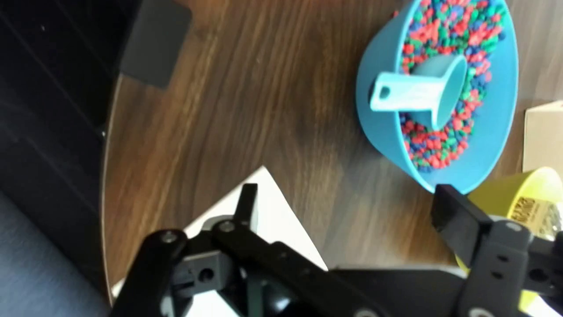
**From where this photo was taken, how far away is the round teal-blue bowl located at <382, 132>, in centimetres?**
The depth is 24 centimetres.

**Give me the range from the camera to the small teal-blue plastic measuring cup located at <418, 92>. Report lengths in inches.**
Somewhere near 8 inches.

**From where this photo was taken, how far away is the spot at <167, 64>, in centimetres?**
About 19 centimetres.

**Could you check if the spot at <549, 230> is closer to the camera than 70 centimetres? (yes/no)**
Yes

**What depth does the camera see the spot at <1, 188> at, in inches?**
It's roughly 36 inches from the lens.

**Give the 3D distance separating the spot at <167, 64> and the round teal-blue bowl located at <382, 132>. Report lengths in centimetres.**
Approximately 15 centimetres.

